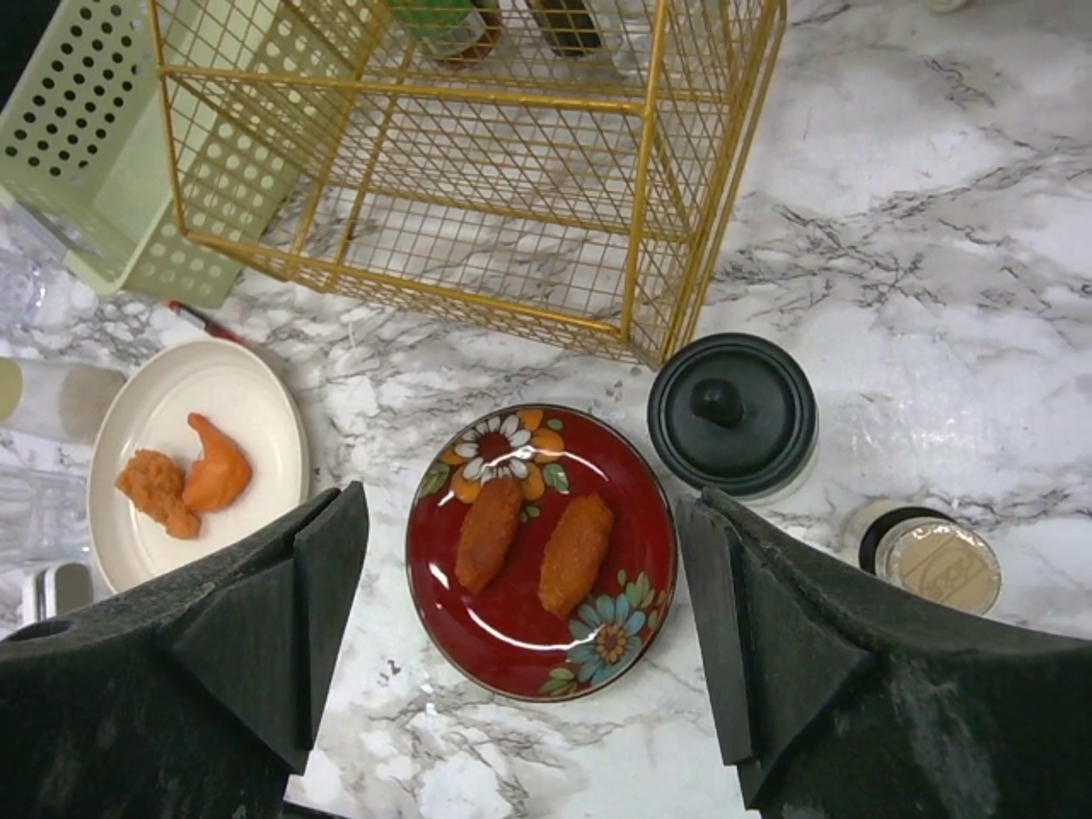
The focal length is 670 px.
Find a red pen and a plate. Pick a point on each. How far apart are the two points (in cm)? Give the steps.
Red pen: pixel (188, 314), depth: about 50.2 cm
Plate: pixel (529, 656), depth: about 36.5 cm
Difference across the image: about 33.5 cm
Depth difference = 50.2 - 36.5 = 13.7 cm
Distance = sqrt(difference across the image^2 + depth difference^2) = sqrt(33.5^2 + 13.7^2) = 36.2 cm
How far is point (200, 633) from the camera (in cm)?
7.8
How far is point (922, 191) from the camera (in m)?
0.34
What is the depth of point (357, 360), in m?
0.45
